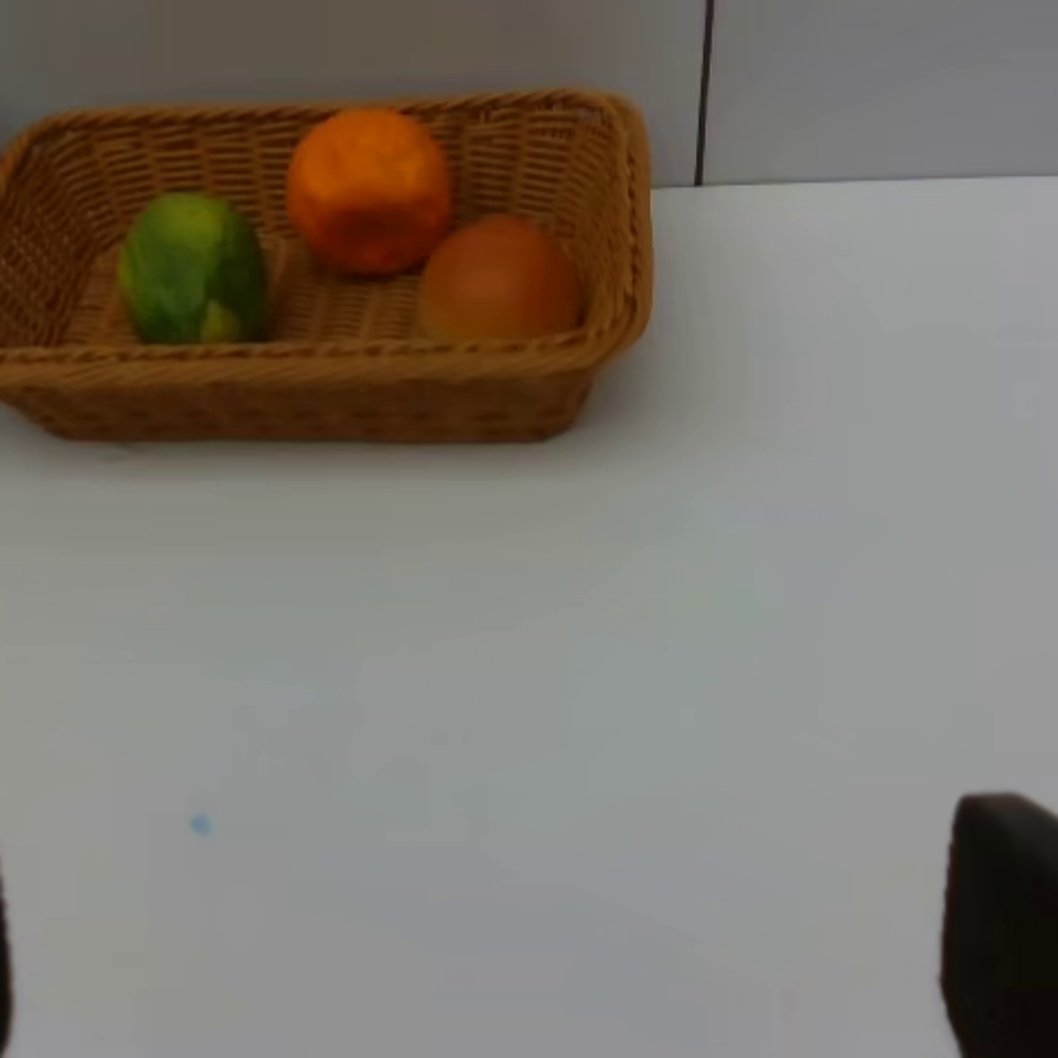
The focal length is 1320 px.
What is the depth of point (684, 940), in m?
0.395
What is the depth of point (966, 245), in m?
0.607
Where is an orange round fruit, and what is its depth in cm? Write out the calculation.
Position in the image: (369, 177)
Edges: (370, 109), (370, 274)
Apparent size = 274 - 109 = 165 px
True size ≈ 7.1 cm
Depth = focal length * true size / apparent size = 1320 * 7.1 / 165 = 56.8 cm
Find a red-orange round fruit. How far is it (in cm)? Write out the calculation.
Position in the image: (501, 281)
Edges: (424, 276), (576, 276)
Apparent size = 576 - 424 = 152 px
True size ≈ 6.3 cm
Depth = focal length * true size / apparent size = 1320 * 6.3 / 152 = 54.7 cm
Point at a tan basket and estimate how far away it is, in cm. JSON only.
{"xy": [20, 318], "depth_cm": 57.8}
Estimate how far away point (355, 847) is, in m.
0.423
